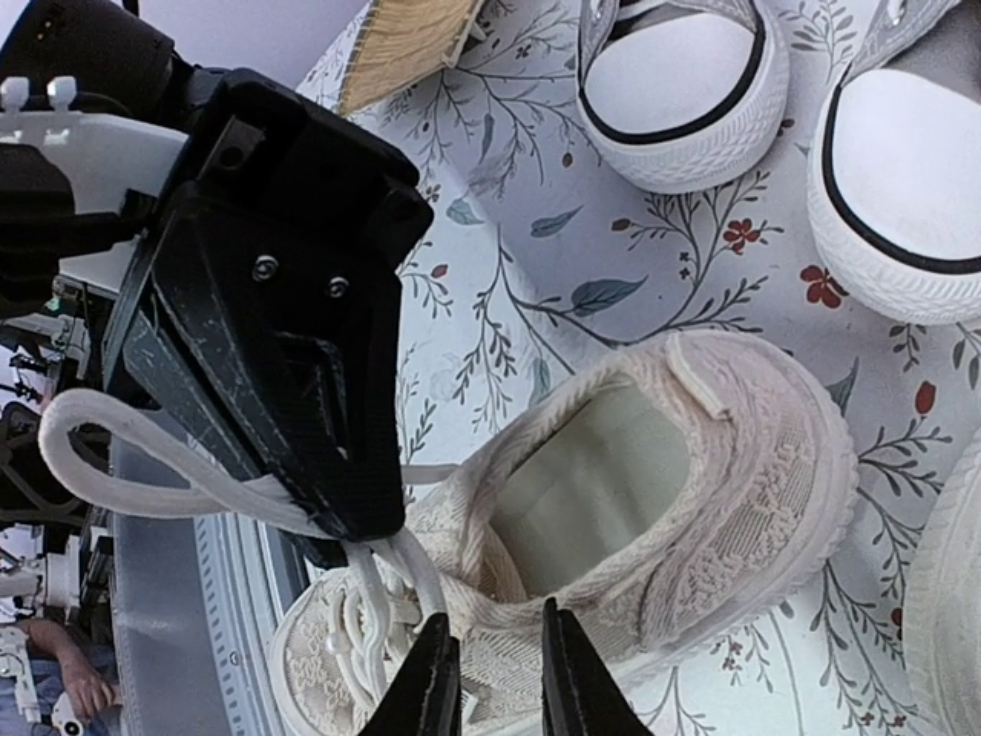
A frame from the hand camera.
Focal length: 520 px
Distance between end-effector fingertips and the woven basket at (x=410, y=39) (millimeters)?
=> around 391 millimeters
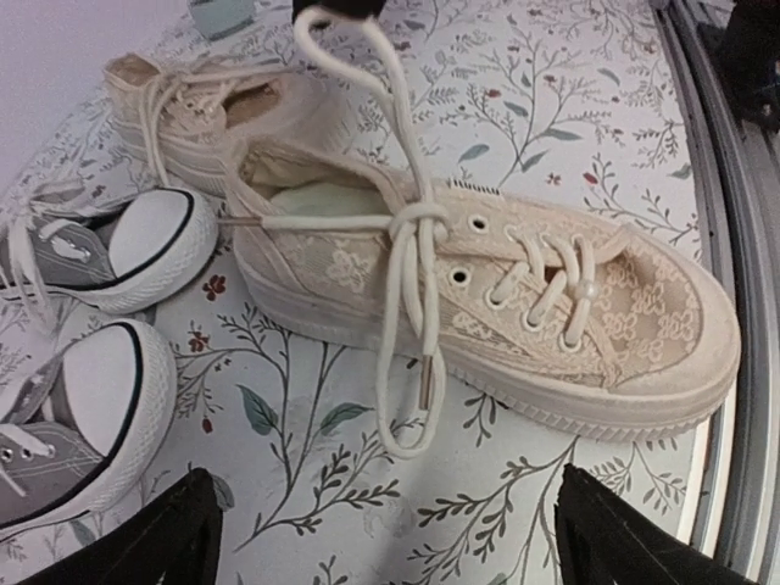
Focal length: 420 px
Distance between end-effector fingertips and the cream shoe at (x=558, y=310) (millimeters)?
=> around 92 millimeters
